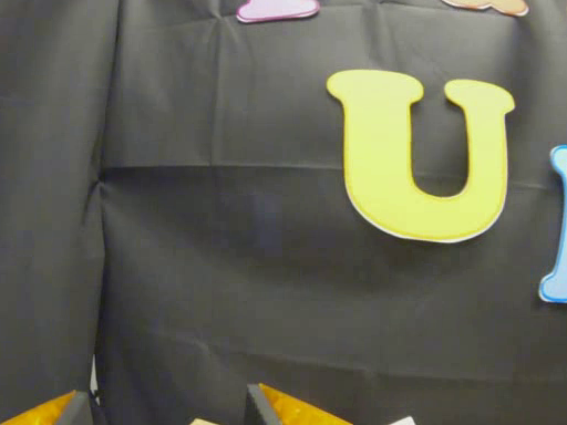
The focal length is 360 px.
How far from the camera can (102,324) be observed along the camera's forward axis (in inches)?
29.64

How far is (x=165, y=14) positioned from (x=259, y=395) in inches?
35.90

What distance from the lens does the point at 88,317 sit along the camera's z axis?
691mm

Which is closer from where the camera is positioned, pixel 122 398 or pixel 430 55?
pixel 430 55

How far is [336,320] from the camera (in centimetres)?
64.0

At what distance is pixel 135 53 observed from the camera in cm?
73.9

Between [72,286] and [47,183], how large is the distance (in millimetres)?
268

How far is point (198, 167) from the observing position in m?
0.70

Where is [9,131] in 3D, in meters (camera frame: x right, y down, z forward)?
(-0.504, -0.199, 0.512)

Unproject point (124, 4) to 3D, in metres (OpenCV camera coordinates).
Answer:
(-0.365, -0.669, 0.751)

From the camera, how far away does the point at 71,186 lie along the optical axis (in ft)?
2.16

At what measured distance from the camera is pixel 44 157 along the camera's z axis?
59.3cm

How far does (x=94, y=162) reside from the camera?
72.2cm

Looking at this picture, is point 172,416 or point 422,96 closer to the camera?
point 422,96

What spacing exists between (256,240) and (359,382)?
0.39m

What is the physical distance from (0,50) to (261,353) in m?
0.90

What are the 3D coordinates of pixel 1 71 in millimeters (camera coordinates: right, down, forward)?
(-515, -347, 483)

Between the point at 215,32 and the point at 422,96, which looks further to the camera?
the point at 215,32

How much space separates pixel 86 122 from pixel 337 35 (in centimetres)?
59.4

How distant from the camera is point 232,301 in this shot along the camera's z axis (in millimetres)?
683

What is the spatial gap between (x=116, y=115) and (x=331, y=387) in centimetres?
83.8
